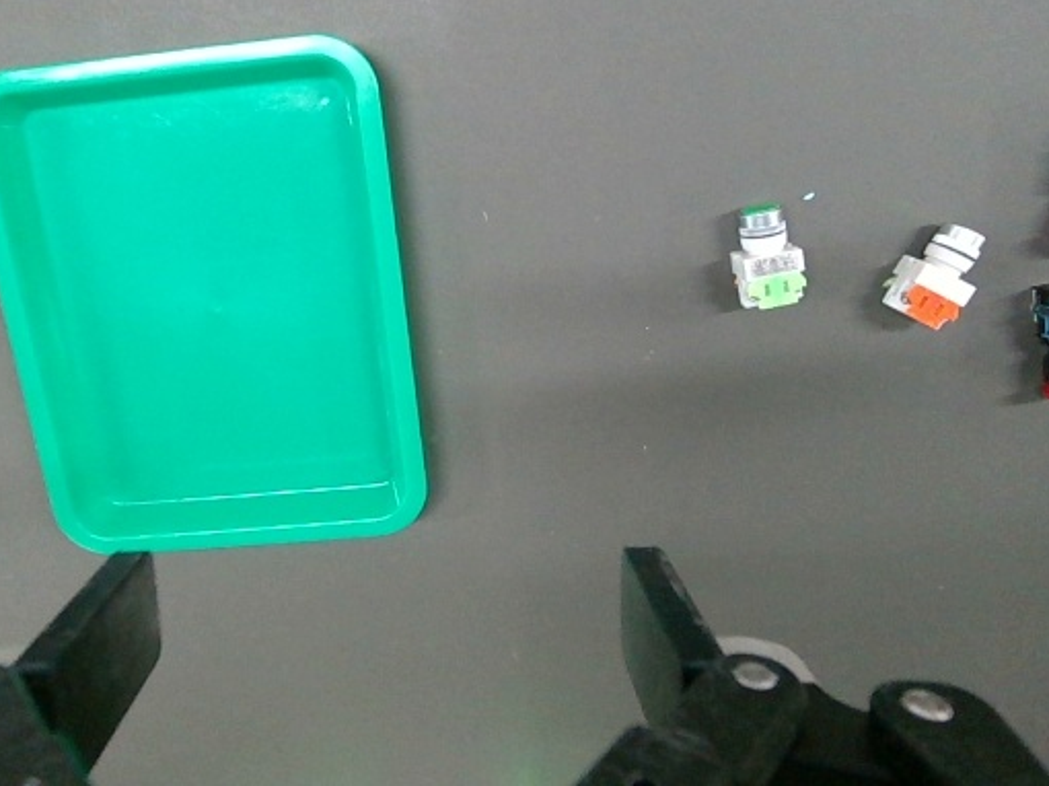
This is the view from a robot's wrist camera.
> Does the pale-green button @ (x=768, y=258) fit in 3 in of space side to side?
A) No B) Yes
B
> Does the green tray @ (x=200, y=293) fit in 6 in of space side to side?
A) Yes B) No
B
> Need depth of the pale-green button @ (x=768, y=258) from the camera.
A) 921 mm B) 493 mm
B
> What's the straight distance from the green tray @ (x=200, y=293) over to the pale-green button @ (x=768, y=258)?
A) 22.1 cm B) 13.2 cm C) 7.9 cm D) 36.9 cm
D
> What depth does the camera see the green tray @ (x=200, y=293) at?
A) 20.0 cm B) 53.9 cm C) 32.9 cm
B
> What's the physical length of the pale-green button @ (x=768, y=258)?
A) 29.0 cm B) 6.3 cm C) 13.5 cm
B
